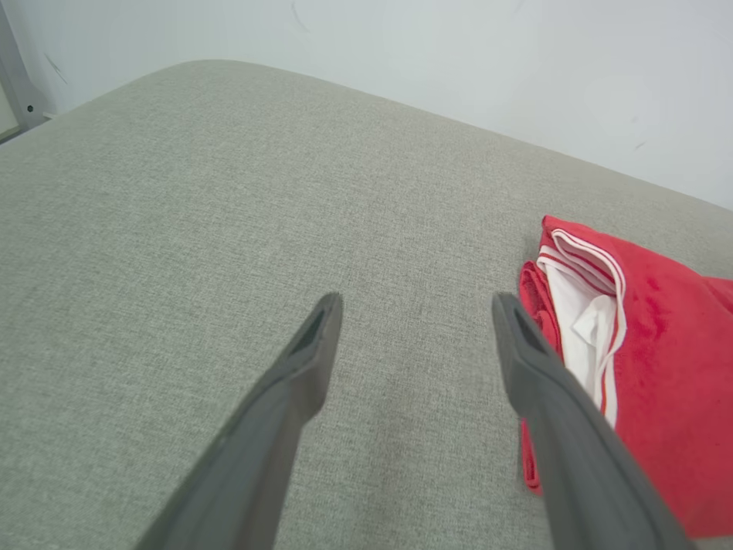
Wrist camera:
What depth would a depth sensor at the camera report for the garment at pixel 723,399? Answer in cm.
Around 17 cm.
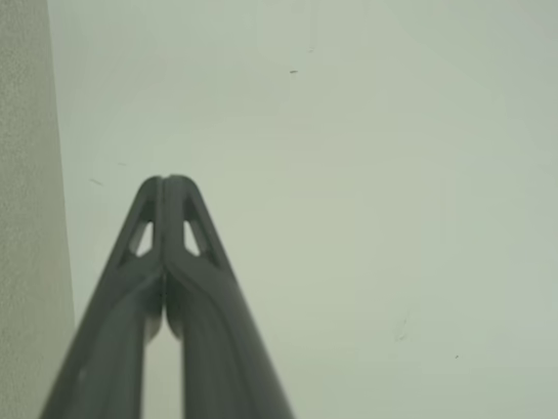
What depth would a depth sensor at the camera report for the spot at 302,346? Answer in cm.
Around 83 cm.
